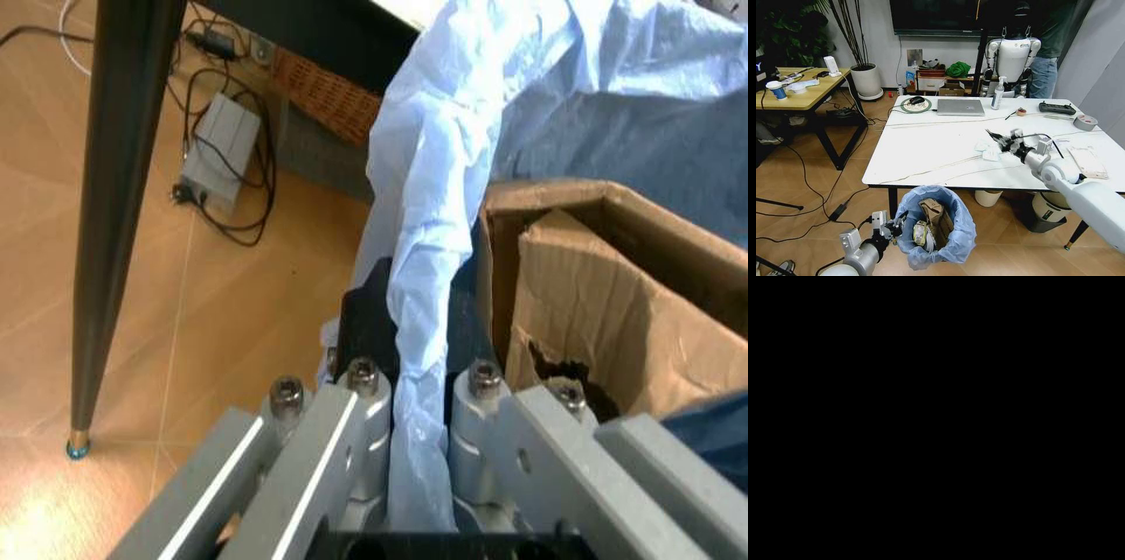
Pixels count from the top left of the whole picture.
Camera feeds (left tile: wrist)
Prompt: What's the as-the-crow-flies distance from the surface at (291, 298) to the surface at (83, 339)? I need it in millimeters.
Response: 550

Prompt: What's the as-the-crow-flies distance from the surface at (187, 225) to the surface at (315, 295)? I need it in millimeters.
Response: 338

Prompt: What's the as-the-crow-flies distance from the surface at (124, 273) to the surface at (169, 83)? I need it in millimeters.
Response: 802

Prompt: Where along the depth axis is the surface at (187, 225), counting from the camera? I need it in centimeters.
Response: 90.3

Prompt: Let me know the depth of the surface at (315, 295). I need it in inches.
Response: 39.8

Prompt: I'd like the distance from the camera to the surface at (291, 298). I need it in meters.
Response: 0.970

